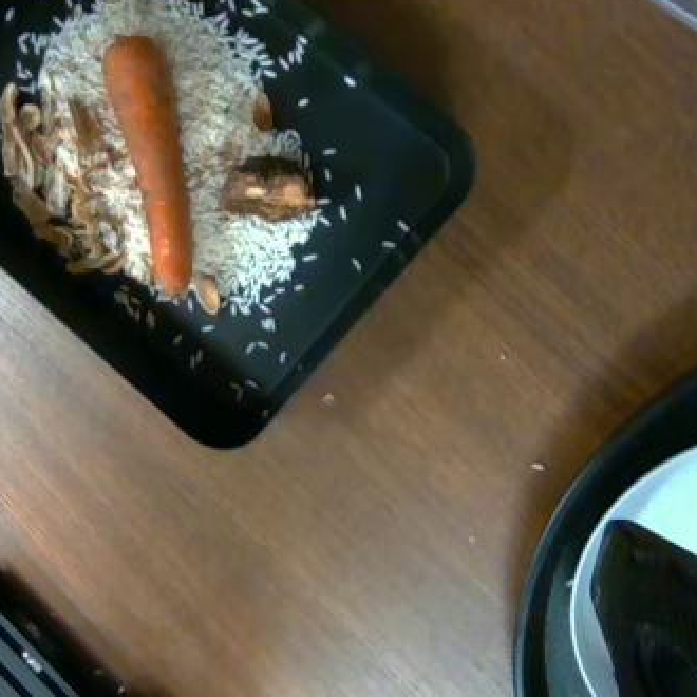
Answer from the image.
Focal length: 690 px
- What's the lateral misalignment of the carrot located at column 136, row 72 relative to the jaws in cm? Number only. Use signs: + is right.
= -6.2
- Fingertips to the shallow black tray located at column 404, row 151: how far in cm? Number only.
= 26.2
- Am I supposed to move up or down in my camera frame to point at the carrot?
= up
